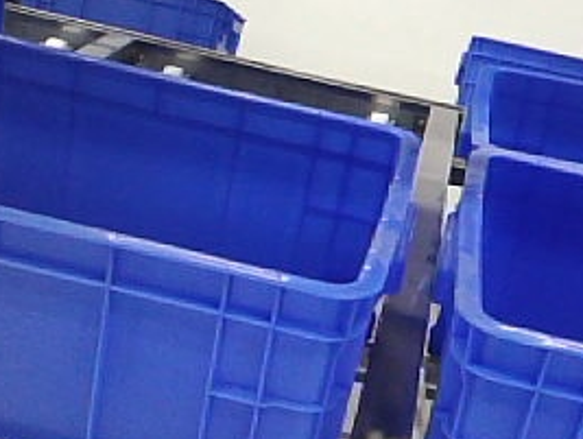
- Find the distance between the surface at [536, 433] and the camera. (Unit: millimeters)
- Looks like 576 mm.
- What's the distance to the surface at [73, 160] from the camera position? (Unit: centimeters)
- That's 90.0 cm.
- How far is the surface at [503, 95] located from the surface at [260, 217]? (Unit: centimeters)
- About 36.8 cm apart.
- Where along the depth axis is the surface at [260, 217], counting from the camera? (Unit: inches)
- About 34.9 in.
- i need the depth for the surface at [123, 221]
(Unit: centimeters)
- I'd say 90.8 cm.
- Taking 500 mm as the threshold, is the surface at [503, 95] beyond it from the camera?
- Yes.
